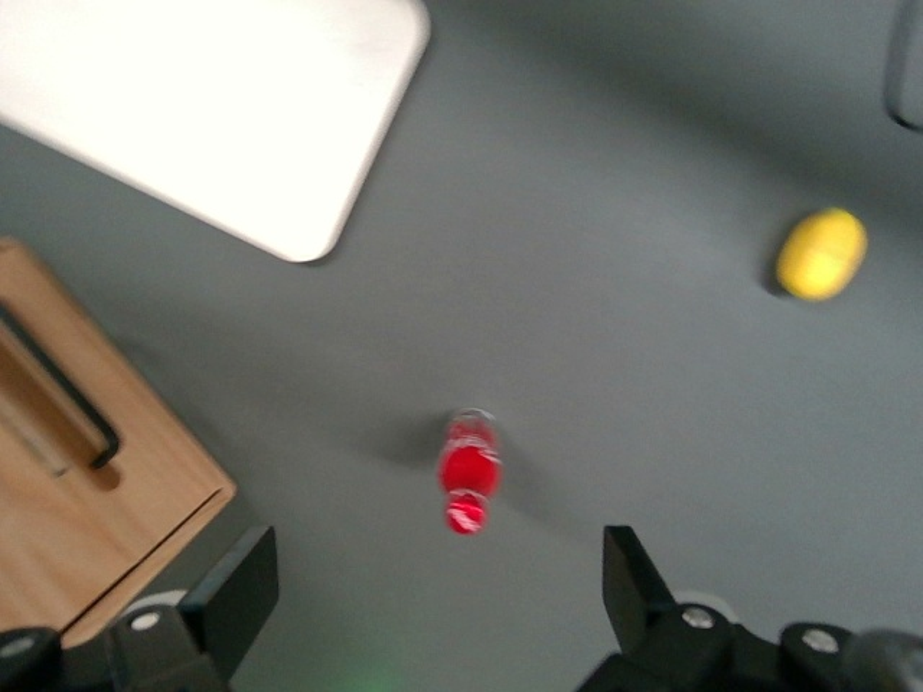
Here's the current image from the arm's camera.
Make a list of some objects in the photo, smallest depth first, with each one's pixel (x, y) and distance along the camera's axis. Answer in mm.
1. wooden box: [101, 485], 457 mm
2. red bottle: [470, 466], 463 mm
3. yellow lemon: [821, 255], 505 mm
4. white tray: [264, 121], 530 mm

